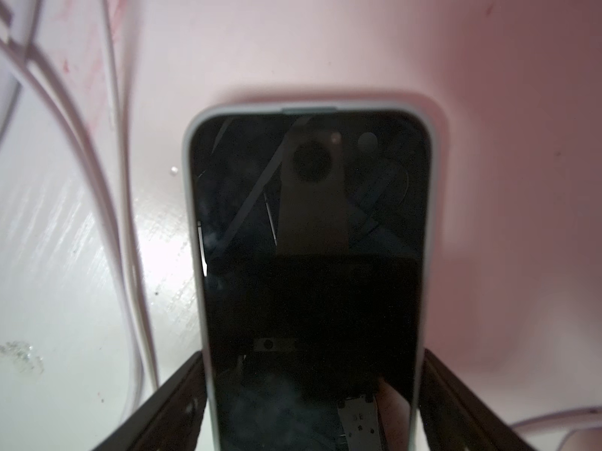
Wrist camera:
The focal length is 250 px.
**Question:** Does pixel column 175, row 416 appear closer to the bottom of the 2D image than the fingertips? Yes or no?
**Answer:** Yes

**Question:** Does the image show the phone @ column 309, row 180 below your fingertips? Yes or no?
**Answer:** No

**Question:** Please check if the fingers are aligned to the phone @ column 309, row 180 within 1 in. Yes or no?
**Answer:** No

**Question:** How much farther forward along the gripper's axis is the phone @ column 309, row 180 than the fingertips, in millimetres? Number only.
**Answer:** 13

